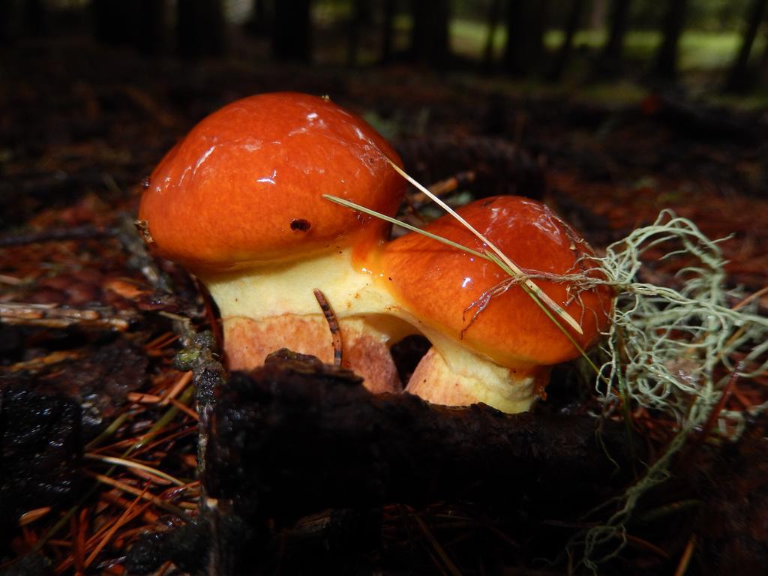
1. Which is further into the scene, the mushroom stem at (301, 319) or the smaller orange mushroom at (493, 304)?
mushroom stem
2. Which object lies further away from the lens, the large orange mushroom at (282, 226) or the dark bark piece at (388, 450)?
large orange mushroom
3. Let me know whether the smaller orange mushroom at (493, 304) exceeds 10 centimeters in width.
no
